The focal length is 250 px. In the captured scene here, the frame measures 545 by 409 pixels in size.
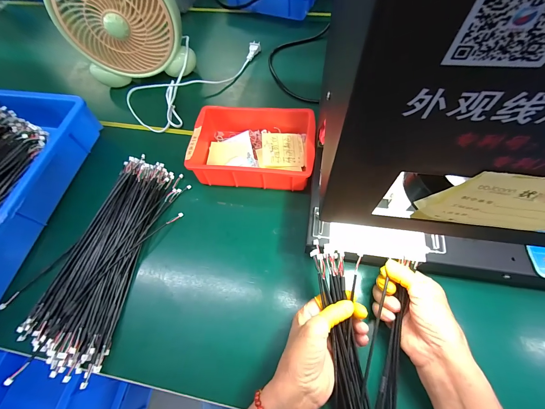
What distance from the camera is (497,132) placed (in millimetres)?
80

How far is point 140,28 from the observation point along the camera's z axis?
18.01 inches

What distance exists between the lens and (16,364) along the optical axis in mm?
787

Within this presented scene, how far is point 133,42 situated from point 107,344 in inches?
20.51

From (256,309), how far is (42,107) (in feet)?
1.634

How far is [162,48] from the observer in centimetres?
50.0

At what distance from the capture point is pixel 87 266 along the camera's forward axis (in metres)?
0.365

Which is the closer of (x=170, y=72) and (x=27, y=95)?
(x=27, y=95)

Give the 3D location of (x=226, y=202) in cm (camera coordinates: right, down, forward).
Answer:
(-7.7, -0.3, 41.7)

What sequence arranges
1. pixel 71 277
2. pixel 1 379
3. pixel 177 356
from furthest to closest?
pixel 1 379
pixel 71 277
pixel 177 356

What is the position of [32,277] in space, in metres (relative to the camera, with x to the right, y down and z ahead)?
(-0.374, 0.113, 0.385)

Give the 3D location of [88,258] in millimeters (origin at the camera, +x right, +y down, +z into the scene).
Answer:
(-275, 81, 369)

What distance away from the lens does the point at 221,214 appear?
0.407 metres

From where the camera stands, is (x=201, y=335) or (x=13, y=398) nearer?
(x=201, y=335)

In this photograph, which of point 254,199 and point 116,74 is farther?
point 116,74

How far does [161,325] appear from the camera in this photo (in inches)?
13.20

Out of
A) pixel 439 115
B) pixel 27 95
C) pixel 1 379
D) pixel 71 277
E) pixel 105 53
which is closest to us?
pixel 439 115

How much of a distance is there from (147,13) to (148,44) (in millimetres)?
56

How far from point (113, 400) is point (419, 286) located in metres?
0.926

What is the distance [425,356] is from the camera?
0.812 feet

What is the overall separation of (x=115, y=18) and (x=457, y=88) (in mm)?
567

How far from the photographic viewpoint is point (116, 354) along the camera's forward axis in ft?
1.066

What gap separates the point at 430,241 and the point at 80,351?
456 mm
